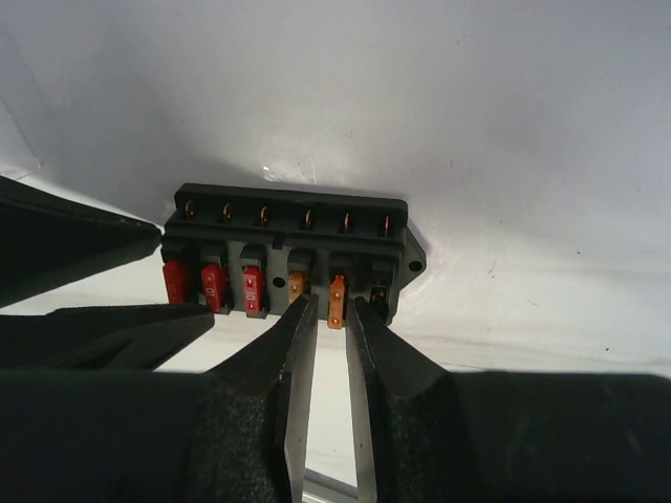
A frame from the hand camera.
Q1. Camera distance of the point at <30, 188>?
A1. I'd estimate 132 mm.

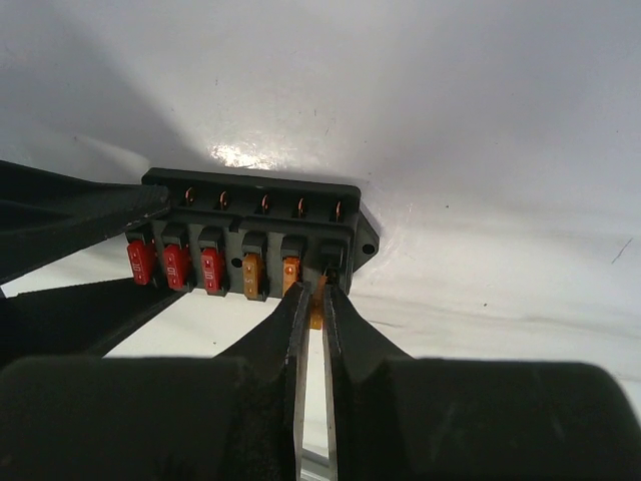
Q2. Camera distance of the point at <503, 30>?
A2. I'd estimate 123 mm.

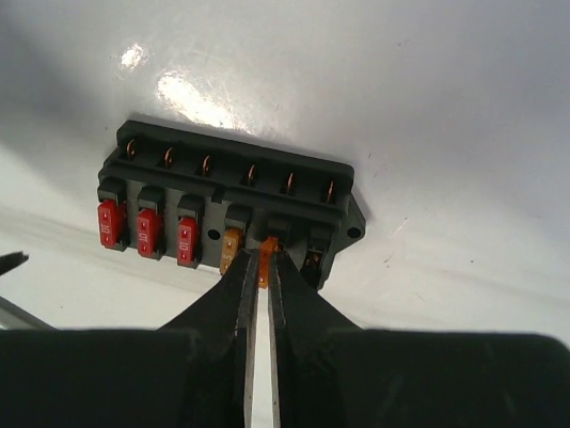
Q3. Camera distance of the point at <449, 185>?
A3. I'd estimate 158 mm.

